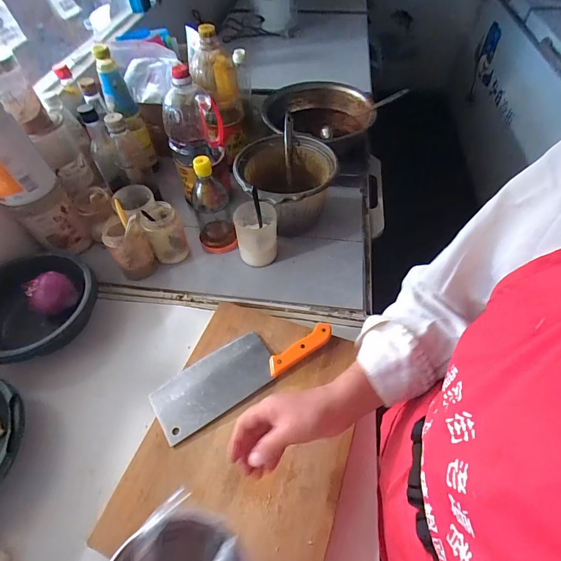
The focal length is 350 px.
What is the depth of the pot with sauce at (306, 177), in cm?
71.7
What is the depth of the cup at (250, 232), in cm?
67.9
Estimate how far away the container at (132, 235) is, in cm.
65.8
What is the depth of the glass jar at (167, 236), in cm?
68.1
